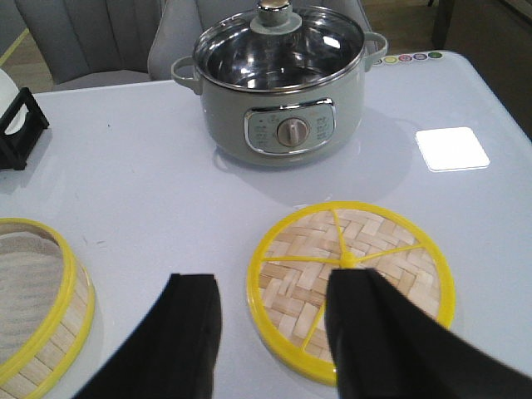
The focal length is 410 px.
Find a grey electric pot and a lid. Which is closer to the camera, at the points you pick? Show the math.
Grey electric pot: pixel (298, 86), depth ≈ 49.7 cm
Lid: pixel (312, 33), depth ≈ 59.1 cm
Depths: 49.7 < 59.1
Closer to the camera: grey electric pot
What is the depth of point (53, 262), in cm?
48.2
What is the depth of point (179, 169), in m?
0.63
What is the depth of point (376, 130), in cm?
65.3
